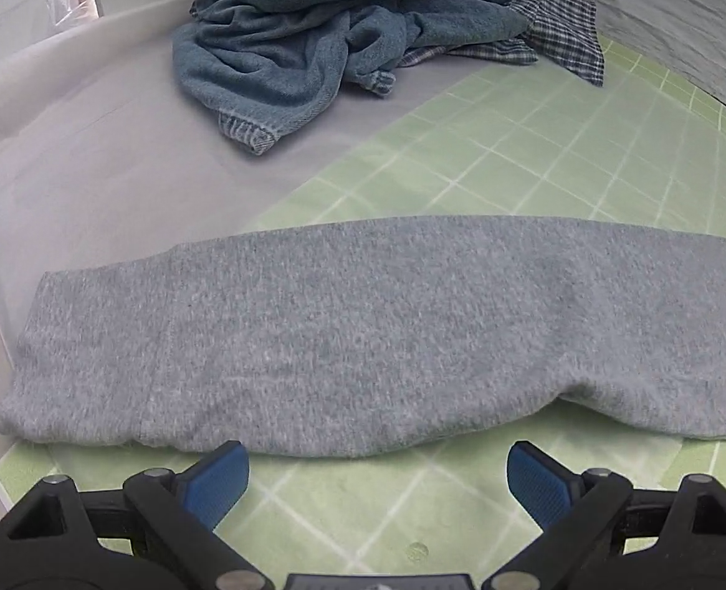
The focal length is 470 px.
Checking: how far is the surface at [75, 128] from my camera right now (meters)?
approximately 0.294 meters
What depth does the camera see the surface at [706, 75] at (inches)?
approximately 15.7 inches
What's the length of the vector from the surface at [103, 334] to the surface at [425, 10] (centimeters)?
approximately 35.7 centimeters
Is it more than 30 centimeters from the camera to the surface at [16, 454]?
no
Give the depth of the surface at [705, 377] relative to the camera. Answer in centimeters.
approximately 18.5 centimeters
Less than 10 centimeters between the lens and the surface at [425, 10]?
no
